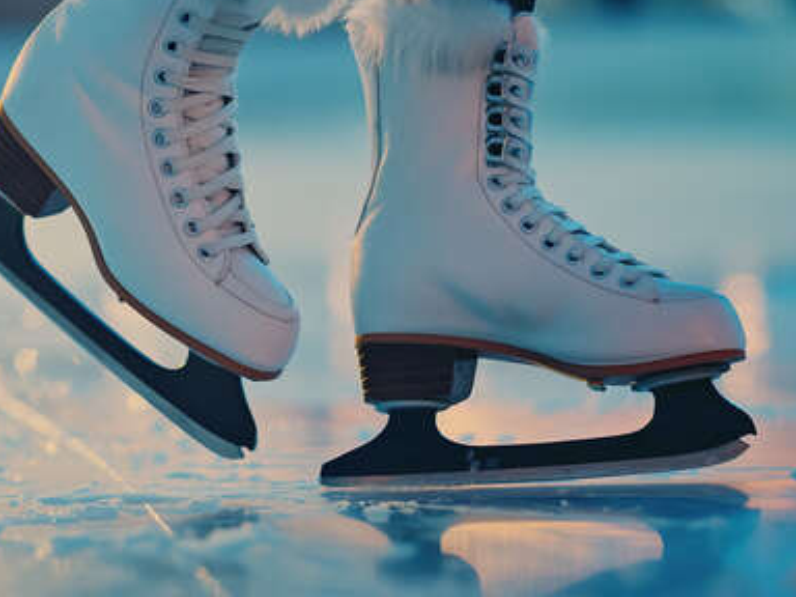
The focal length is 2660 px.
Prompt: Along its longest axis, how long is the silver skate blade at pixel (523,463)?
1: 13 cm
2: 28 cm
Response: 2: 28 cm

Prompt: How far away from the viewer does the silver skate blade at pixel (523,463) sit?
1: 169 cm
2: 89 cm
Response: 1: 169 cm

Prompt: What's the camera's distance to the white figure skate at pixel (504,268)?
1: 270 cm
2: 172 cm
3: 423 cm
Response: 2: 172 cm

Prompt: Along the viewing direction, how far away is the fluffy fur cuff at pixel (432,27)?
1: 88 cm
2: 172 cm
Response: 2: 172 cm

